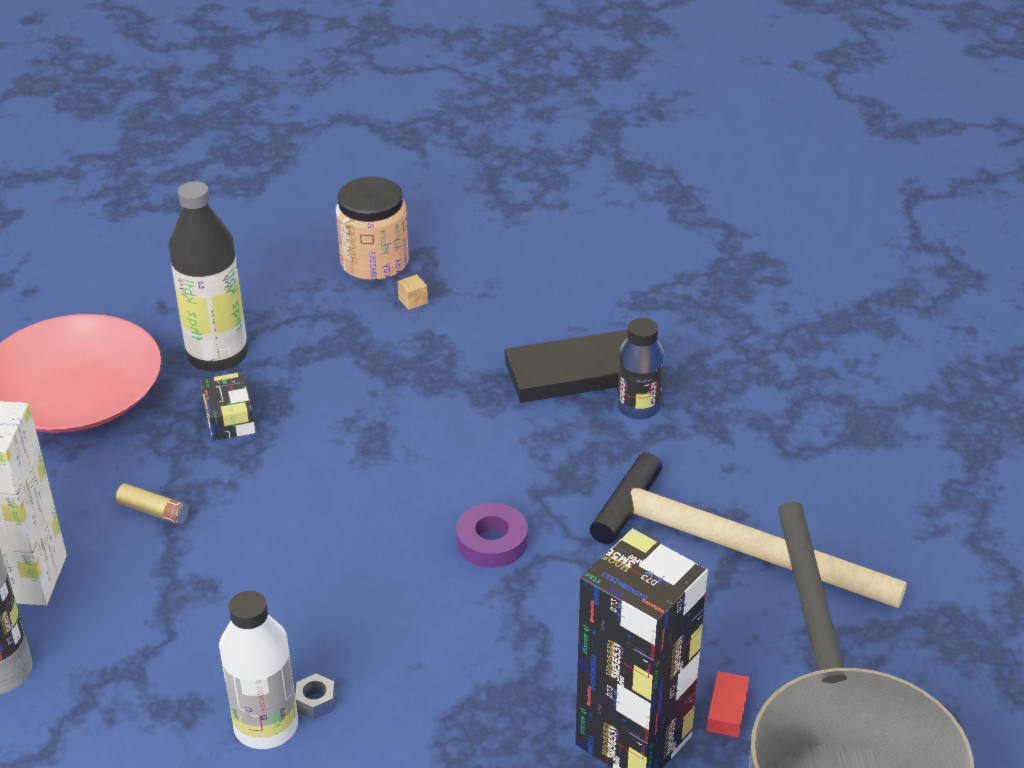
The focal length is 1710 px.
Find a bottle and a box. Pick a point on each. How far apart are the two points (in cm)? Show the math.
Bottle: pixel (207, 284), depth ≈ 175.2 cm
Box: pixel (227, 406), depth ≈ 173.3 cm
Offset in the image plane ≈ 12.7 cm
Depth offset = 175.2 − 173.3 = 1.9 cm
Distance = √(offset in the image plane² + depth offset²) = √(12.7² + 1.9²) = 12.8 cm
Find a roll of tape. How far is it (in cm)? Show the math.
Location: (496, 548)
Opposite edges: (457, 535), (527, 535)
Size in pixels = 527 − 457 = 70 px
Actual size ≈ 6.6 cm
Depth = focal length × actual size ÷ size in pixels = 1710 × 6.6 ÷ 70 = 161.2 cm
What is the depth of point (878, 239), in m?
2.003
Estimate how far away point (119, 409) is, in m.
1.765
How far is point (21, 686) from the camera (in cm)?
149.8
